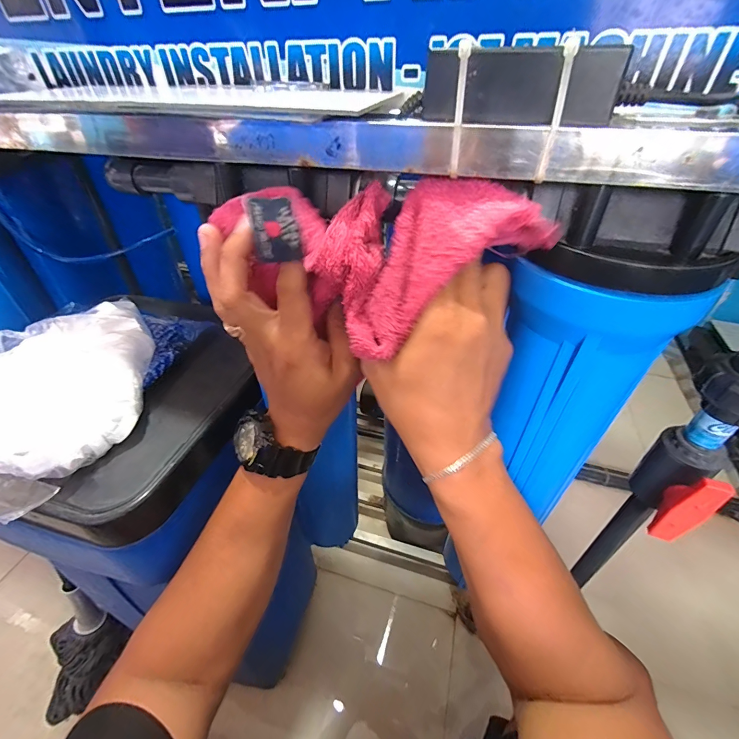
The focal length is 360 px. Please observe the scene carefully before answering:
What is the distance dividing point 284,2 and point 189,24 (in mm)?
94

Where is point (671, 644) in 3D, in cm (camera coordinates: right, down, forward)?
(78.5, 71.5, 93.0)

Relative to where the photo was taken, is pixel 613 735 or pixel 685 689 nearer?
pixel 613 735

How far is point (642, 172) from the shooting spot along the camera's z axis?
183mm

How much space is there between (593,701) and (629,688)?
1.29 inches

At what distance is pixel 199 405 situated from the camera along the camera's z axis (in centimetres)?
38.4

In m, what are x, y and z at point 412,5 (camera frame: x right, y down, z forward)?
(0.031, -0.261, 0.257)

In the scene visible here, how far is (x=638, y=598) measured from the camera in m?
1.057

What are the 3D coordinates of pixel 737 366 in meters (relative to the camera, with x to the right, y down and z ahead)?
(0.274, -0.002, 0.267)

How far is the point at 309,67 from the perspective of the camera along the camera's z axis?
0.297 meters

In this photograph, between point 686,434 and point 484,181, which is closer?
point 484,181

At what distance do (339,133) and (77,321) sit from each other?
0.357 meters

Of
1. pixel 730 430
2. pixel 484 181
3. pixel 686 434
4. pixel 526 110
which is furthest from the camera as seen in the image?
pixel 686 434

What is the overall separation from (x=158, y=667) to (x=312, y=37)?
51.1cm

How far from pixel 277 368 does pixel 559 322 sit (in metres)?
0.198

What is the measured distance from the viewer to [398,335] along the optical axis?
0.217m

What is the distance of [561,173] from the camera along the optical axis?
0.195 m

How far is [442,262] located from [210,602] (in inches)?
12.59

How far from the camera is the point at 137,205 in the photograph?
566 millimetres

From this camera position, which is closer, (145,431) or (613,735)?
(613,735)

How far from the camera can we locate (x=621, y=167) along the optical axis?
0.185 metres

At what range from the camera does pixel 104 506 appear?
11.32 inches

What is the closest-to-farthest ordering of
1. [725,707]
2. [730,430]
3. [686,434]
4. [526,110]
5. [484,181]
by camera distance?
[526,110] < [484,181] < [730,430] < [686,434] < [725,707]
